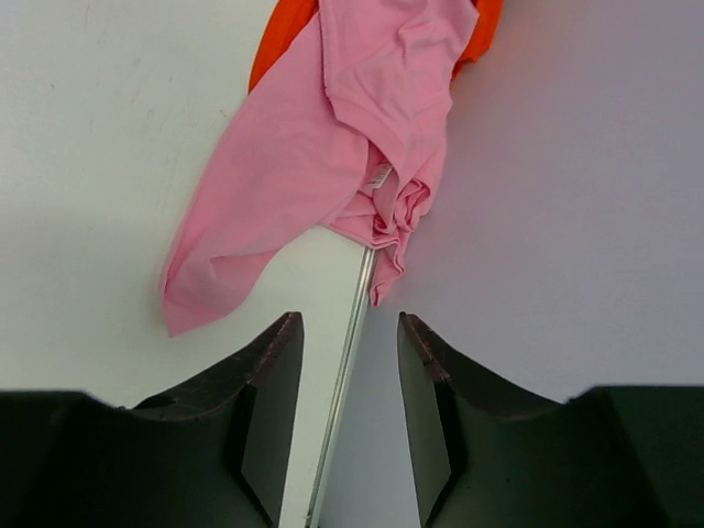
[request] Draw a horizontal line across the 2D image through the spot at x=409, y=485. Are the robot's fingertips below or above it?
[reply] Above.
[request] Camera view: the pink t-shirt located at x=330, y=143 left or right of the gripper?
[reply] Left.
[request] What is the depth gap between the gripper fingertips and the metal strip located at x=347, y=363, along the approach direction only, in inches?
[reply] 5.3 inches.
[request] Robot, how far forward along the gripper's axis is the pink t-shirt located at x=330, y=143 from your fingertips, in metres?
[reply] 0.234 metres.
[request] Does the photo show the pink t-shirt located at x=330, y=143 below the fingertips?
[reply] No.
